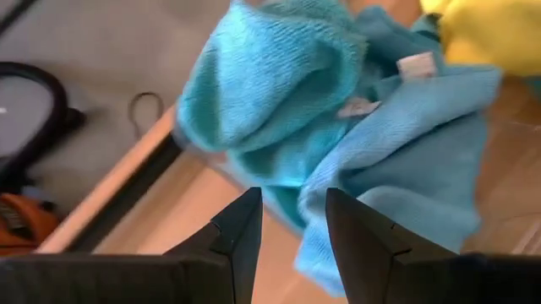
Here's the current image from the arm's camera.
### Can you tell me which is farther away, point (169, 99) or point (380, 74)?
point (169, 99)

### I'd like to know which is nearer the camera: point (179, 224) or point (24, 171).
point (179, 224)

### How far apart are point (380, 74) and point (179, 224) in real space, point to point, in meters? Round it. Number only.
0.24

